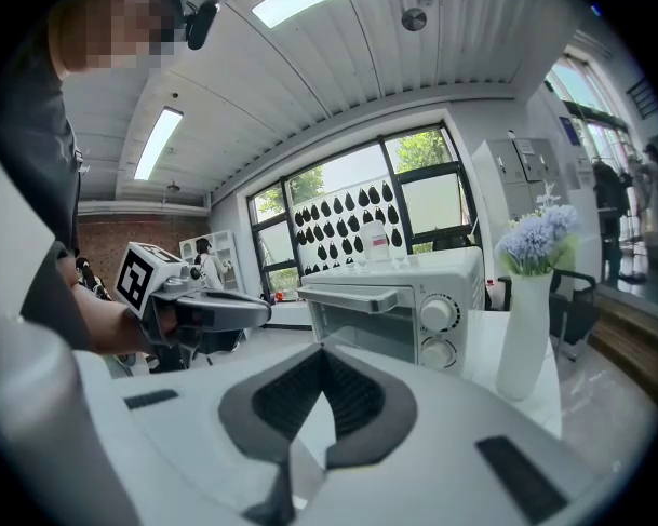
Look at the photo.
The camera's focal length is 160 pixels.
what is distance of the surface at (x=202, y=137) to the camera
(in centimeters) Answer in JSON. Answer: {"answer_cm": 149.0}
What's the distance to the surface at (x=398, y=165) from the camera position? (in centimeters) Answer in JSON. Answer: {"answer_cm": 197.7}
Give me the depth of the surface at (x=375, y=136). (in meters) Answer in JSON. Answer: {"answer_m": 1.965}
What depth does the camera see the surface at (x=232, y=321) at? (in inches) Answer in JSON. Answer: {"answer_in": 6.2}
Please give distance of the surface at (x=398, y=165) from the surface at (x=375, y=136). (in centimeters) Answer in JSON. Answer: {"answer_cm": 54.9}
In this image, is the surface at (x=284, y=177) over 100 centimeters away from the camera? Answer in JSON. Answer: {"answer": true}
